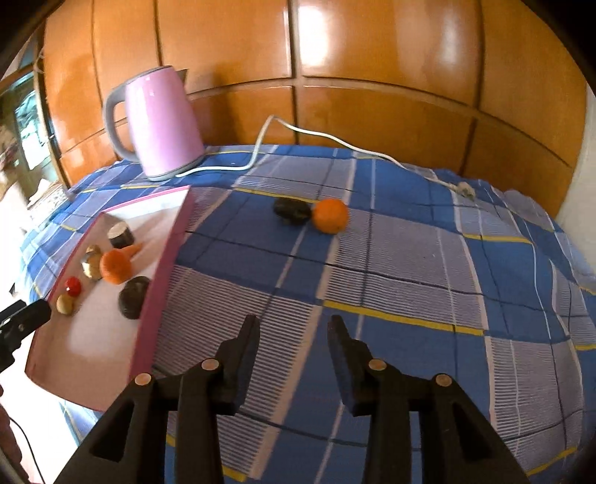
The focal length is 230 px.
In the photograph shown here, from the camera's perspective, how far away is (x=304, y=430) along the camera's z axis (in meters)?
0.118

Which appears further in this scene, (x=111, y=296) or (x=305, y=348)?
(x=111, y=296)

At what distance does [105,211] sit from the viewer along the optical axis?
0.286 meters

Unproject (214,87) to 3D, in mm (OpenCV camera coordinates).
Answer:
(-192, -419, 415)

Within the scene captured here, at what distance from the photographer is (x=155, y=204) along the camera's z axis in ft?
0.985

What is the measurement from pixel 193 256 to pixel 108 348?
0.137 metres

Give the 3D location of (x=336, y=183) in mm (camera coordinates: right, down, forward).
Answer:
(68, -120, 342)

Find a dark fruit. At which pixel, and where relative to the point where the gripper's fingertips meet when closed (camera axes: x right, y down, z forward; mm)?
(292, 210), offset (-2, -91, 121)

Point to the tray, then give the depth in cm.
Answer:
(164, 268), 19.7 cm

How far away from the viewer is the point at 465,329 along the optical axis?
0.528 feet

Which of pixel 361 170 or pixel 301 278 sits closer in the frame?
pixel 301 278

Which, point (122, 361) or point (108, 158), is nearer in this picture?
point (122, 361)

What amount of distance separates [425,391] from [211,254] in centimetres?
22.8

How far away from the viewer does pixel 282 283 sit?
0.211 metres

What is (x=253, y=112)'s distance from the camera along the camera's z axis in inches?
17.60

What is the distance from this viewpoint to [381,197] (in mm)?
310

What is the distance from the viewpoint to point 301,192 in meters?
0.324

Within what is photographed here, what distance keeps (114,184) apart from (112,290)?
0.444 metres

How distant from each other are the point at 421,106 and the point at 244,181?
1.247 feet
